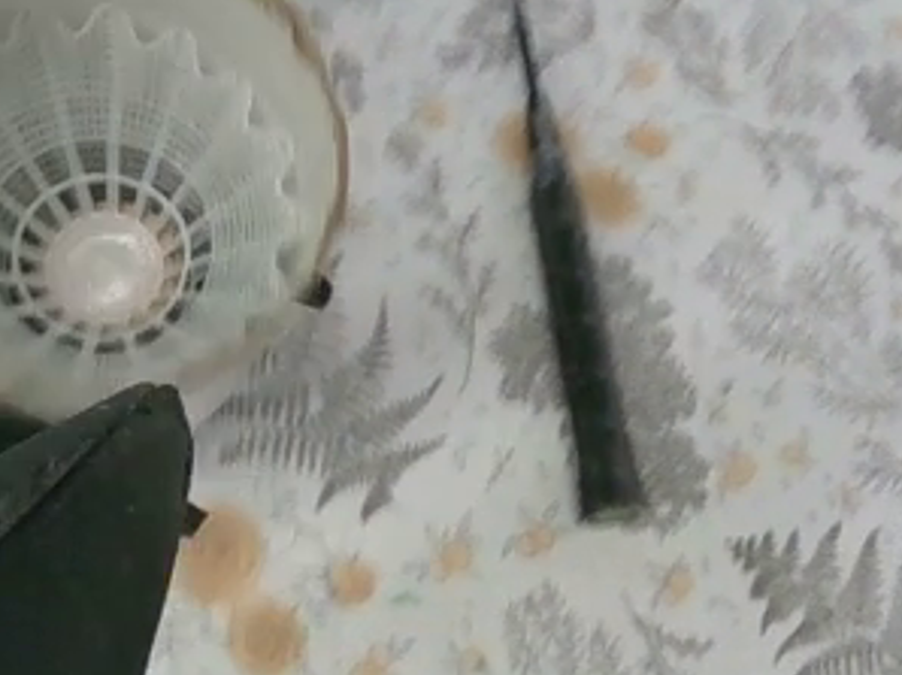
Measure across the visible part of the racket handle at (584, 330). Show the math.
Real size ≈ 17.6 cm
Opposite edges: (555, 146), (615, 523)
Size in the image = √((615 - 555)² + (523 - 146)²) = 382 px
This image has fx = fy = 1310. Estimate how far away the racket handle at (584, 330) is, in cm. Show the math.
Distance = focal length × real size / size in the image = 1310 × 17.6 / 382 = 60.4 cm
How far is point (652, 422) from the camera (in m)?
0.581
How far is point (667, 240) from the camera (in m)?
0.621
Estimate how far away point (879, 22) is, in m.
0.701
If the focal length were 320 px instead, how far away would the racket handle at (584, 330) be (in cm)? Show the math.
Distance = focal length × real size / size in the image = 320 × 17.6 / 382 = 14.7 cm
